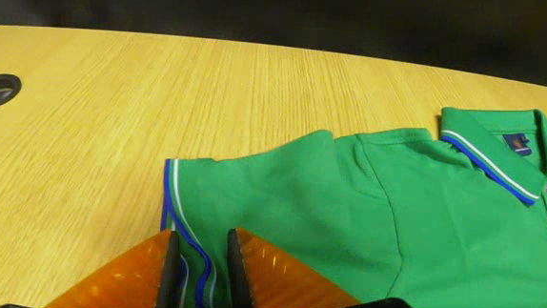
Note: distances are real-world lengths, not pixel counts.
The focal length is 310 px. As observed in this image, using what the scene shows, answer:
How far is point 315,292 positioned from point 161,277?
0.057 m

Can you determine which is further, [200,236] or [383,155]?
[383,155]

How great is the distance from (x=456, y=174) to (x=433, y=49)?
0.868 ft

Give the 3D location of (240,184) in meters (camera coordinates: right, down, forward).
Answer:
(-0.019, 0.021, 0.185)

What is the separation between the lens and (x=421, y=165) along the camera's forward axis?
0.720 feet

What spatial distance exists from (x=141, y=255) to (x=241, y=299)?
0.052 metres

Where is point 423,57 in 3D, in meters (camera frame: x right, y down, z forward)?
(0.227, -0.145, 0.393)

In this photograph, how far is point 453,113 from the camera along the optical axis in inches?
10.19

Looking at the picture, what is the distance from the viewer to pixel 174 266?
0.391ft

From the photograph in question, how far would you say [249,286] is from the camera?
105mm

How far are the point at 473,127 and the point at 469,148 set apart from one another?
0.114 ft

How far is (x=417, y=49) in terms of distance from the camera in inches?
15.13

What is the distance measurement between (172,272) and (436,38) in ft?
1.452

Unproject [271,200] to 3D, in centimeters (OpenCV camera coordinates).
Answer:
(-0.1, 3.2, 18.1)

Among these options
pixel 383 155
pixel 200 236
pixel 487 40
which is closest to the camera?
pixel 200 236

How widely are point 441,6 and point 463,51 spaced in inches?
3.62

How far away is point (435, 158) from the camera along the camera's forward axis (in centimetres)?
22.5

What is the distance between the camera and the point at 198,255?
152 mm

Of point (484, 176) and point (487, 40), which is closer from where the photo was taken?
point (484, 176)

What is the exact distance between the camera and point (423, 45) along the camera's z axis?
0.378 metres

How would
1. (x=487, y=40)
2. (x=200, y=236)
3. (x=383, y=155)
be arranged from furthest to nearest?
(x=487, y=40) → (x=383, y=155) → (x=200, y=236)

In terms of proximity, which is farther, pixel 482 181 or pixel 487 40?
pixel 487 40

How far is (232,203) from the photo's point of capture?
0.575 ft
